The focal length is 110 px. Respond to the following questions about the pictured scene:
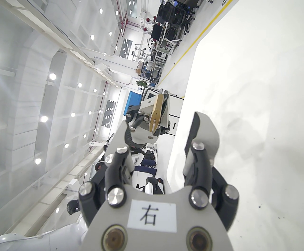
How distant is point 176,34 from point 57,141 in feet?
21.919

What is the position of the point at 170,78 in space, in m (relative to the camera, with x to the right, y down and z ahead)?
(0.659, -1.663, 4.565)

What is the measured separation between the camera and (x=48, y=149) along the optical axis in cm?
387.9

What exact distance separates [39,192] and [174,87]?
19.567 feet

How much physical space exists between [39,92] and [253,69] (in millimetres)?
4721

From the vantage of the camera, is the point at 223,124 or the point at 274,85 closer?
the point at 274,85

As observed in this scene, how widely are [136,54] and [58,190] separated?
7.599 metres

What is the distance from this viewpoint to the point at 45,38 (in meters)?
2.851

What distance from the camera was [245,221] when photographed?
0.146 metres

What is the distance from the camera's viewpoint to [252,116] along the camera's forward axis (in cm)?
17.8

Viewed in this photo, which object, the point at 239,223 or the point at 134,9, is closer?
the point at 239,223

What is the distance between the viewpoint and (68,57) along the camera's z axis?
385.9cm

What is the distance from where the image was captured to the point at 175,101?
231.0 centimetres

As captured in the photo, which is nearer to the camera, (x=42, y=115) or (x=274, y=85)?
(x=274, y=85)

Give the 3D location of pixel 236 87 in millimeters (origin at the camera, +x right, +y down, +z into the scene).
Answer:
(166, -65, 224)

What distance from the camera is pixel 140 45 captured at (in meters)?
6.419

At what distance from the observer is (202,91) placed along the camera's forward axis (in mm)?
348
